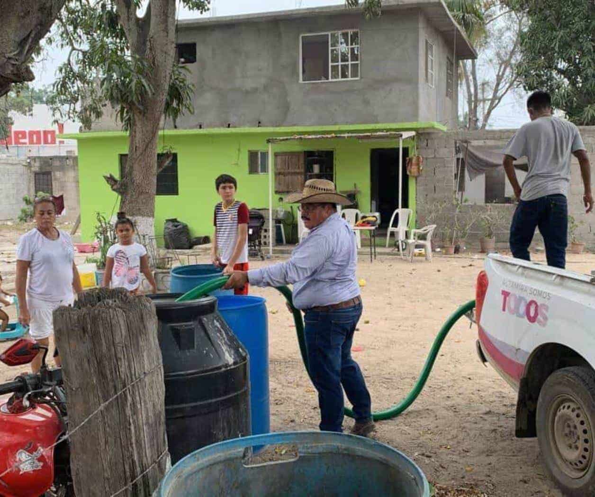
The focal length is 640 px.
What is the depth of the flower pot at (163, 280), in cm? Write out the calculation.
Edge pixels: (162, 269), (162, 292)
Real size ≈ 34.1 cm
Size in the image = 292 - 269 = 23 px
Depth = focal length * real size / size in the image = 640 * 34.1 / 23 = 948.9 cm
